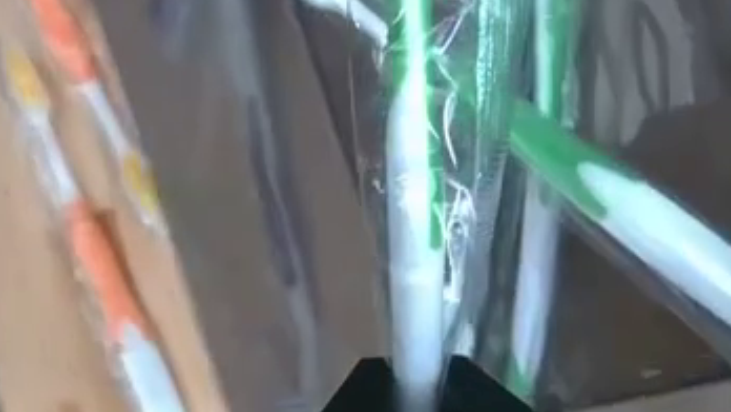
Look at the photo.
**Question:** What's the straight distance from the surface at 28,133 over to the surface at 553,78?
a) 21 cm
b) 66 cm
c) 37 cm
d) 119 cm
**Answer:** a

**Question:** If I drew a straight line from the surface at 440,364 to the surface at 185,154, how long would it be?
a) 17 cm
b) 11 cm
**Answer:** a

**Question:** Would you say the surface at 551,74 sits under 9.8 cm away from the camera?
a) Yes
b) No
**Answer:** b

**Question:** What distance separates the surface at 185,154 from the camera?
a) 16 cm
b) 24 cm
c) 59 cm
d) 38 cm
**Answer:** b

